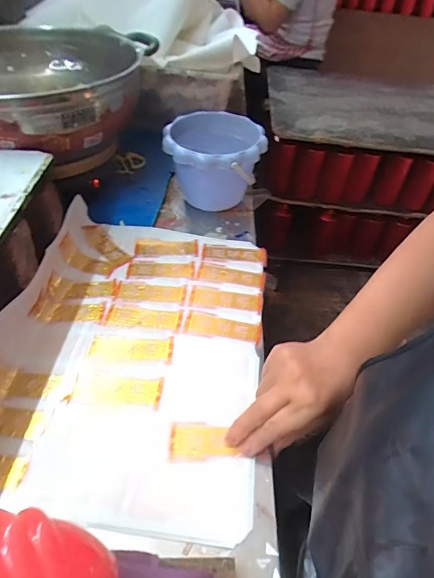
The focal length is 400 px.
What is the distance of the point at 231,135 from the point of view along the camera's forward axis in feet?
2.203

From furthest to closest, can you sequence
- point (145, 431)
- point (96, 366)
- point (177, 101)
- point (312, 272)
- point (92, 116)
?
point (312, 272) → point (177, 101) → point (92, 116) → point (96, 366) → point (145, 431)

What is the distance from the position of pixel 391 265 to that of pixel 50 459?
0.391m

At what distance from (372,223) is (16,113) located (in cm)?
123.4

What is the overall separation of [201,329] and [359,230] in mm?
1139

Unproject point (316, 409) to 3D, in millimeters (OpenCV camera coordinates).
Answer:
(87, 106, 350)

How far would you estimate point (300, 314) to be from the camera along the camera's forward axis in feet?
4.120

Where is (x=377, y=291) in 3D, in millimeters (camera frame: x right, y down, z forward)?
(171, 3, 424)

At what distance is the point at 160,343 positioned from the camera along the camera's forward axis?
46.2 centimetres

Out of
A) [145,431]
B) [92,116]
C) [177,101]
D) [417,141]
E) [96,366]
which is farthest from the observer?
[417,141]

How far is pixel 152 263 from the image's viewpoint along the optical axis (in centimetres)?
56.3

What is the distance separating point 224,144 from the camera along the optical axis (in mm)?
695

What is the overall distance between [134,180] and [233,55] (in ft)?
0.992

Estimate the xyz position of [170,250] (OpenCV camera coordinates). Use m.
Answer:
(-0.068, -0.057, 0.590)

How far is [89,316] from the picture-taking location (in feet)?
1.608

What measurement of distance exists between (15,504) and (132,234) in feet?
1.219

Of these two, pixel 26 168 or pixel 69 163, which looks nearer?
pixel 26 168

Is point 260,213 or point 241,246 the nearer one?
point 241,246

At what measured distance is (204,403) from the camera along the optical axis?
412mm

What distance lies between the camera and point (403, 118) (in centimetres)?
132.4

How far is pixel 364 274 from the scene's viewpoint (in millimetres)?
1540

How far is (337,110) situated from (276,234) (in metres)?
0.478

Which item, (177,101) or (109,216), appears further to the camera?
(177,101)
